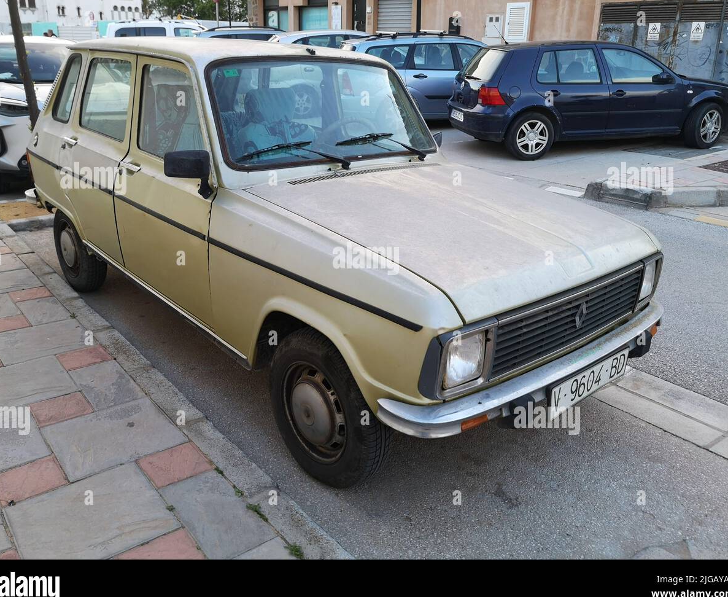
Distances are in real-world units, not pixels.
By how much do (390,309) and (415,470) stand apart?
44.7 inches

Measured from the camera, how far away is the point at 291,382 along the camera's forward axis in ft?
10.2

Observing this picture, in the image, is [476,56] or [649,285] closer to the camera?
[649,285]

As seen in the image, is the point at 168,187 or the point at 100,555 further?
the point at 168,187

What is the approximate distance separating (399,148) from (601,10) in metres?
16.2

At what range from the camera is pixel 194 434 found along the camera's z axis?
3.42m

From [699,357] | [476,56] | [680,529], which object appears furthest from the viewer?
[476,56]

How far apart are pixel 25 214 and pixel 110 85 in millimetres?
3554

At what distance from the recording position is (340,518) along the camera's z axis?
115 inches

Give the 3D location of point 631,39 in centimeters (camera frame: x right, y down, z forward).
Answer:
(680, -659, 1694)

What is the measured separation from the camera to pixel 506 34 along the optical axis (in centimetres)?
1969

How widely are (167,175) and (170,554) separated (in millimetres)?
1685

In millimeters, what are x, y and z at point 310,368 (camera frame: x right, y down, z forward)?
(-238, 308, 2979)

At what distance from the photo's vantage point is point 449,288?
2.46 metres

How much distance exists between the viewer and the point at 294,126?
3555 mm

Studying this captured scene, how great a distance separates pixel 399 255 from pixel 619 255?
1.11 metres

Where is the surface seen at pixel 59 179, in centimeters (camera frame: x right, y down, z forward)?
(-222, -87, 490)

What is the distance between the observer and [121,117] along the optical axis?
4170mm

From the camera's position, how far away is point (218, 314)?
338cm

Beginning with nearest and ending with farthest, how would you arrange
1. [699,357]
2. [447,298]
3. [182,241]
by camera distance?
[447,298] < [182,241] < [699,357]

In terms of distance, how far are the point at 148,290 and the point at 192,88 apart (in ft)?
4.17

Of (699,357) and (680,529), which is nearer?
(680,529)

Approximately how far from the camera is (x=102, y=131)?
4425 millimetres
